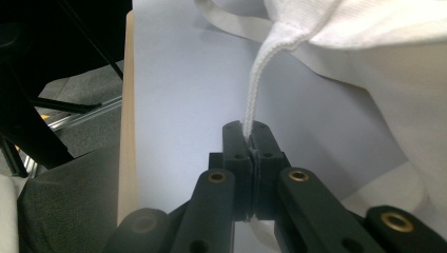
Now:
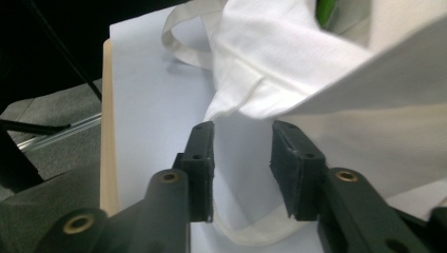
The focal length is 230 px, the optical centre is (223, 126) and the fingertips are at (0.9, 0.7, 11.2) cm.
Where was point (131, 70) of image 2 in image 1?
[154, 41]
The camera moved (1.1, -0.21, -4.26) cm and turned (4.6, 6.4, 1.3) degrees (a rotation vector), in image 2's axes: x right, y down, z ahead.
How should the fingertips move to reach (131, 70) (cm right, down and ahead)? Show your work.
In image 1: (154, 41)
Lens distortion: small
Corrected for the turn = (154, 41) rotated by (-4.6, -6.4, -1.3) degrees = (125, 60)
Parallax in y = 60 - 70 = -10 px
Pixels from centre = 60 - 126 = -66 px
Depth = (focal length · move down - pixels from centre · move ahead) / parallax = (230 · (-0.21) - (-66) · (-4.26)) / (-10) = (-48.3 - 281.16) / (-10) = -329.46 / (-10) = 32.9 cm
Right of the camera = (x - centre x) · depth / focal length = (131 - 223) · 32.9 / 230 = -13.2 cm
Down from the camera = (y - centre y) · depth / focal length = (70 - 126) · 32.9 / 230 = -8.0 cm
Offset = (right, down, depth) - fingertips = (-13.2, -8.0, 32.9) - (0.9, 0.7, 11.2) = (-14.1, -8.7, 21.7) cm
Between the fingers? no
